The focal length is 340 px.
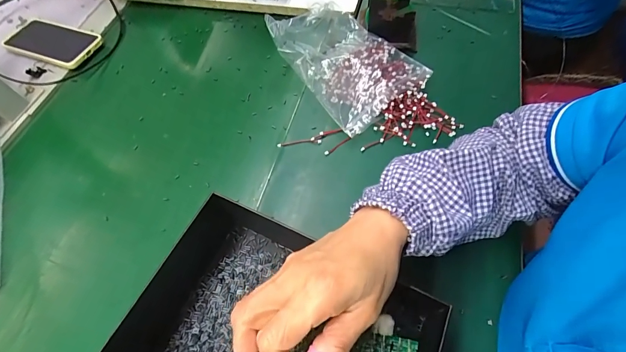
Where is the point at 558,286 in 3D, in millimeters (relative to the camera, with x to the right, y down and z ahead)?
(171, 77, 232)

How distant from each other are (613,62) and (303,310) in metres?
0.957

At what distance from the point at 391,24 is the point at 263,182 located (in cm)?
28.9

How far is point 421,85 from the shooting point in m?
0.455

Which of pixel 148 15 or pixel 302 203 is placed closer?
pixel 302 203

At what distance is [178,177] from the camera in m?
0.449

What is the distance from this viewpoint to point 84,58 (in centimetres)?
56.0

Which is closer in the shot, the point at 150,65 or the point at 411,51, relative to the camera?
the point at 411,51

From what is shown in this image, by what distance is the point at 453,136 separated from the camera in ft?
1.408

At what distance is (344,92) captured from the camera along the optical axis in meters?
0.457

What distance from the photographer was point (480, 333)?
0.325 m

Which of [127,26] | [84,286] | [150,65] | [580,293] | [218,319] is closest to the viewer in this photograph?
[580,293]

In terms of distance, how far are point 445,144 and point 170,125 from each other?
390mm

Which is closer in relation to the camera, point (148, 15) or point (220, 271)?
point (220, 271)

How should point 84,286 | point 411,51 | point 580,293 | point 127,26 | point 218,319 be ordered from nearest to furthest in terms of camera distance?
point 580,293
point 218,319
point 84,286
point 411,51
point 127,26

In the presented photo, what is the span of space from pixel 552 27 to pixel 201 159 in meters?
0.709

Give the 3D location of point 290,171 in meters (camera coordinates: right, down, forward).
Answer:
(-0.029, -0.006, 0.429)

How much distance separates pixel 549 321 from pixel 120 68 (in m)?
0.643

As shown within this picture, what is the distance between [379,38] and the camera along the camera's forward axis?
0.481m

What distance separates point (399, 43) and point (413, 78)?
7.3 centimetres

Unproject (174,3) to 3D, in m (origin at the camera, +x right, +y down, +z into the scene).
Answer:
(-0.250, -0.313, 0.611)

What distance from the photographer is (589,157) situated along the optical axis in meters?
0.254

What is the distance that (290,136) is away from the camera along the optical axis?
18.11 inches
